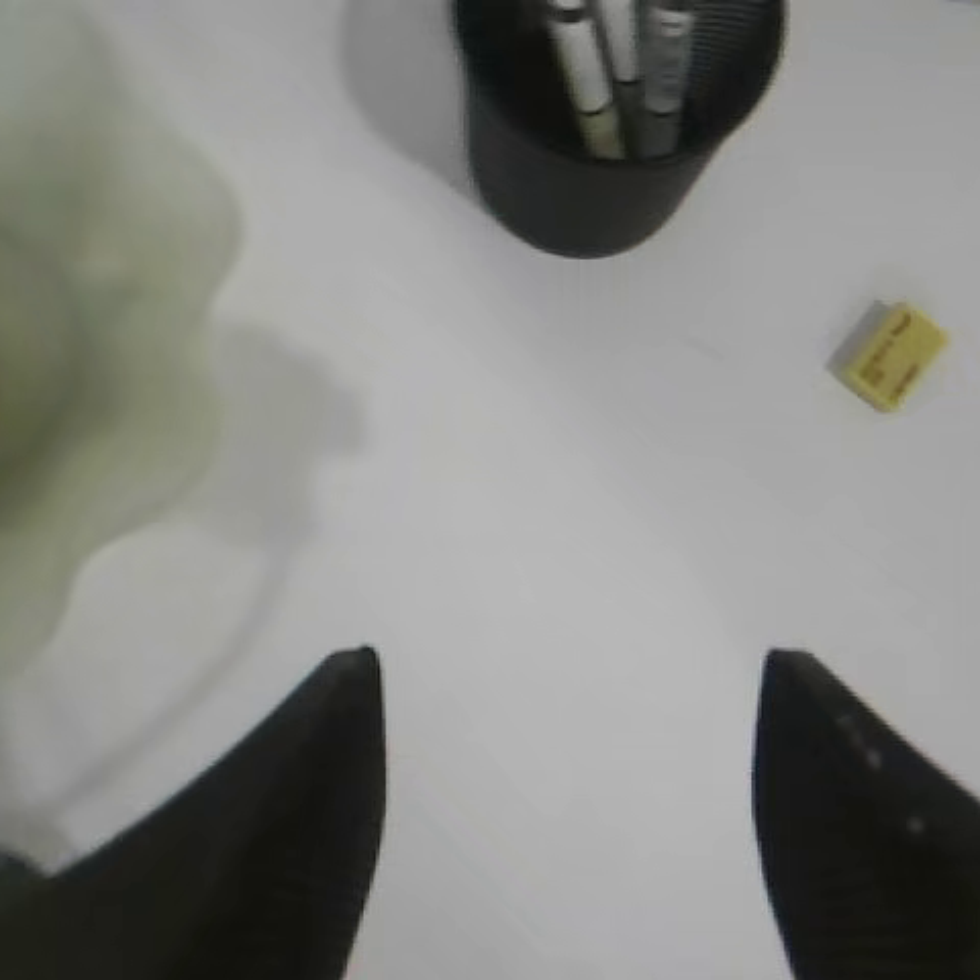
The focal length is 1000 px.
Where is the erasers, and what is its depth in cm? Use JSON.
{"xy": [887, 352], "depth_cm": 33.9}
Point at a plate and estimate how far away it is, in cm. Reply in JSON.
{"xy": [78, 309], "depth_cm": 32.7}
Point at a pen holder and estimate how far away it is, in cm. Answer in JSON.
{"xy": [621, 141], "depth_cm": 30.5}
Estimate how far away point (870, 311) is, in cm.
35.0
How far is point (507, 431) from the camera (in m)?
0.34
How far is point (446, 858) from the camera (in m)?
0.34
